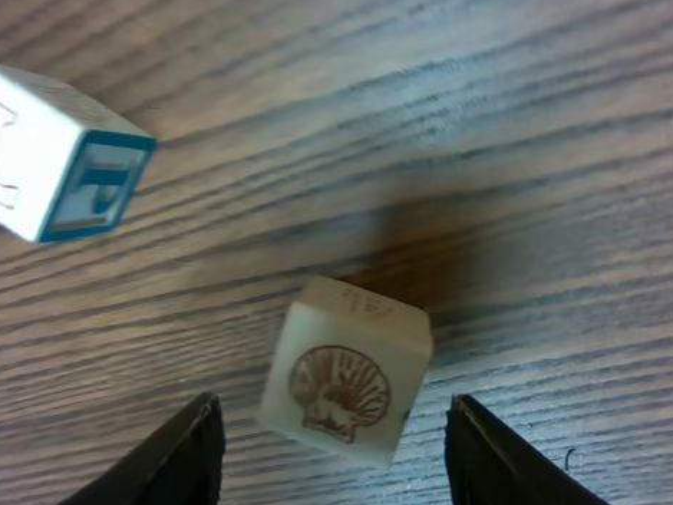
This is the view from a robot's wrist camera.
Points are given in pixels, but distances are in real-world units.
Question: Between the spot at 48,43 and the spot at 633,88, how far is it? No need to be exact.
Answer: 15 centimetres

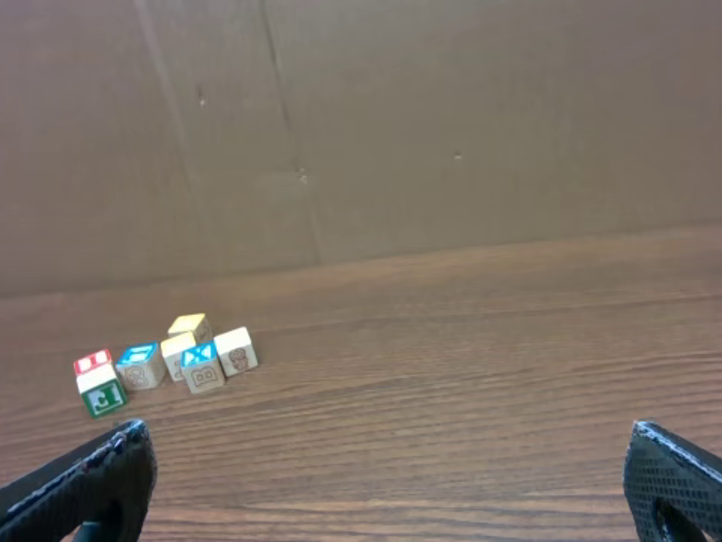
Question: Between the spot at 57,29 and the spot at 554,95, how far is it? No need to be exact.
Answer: 57 centimetres

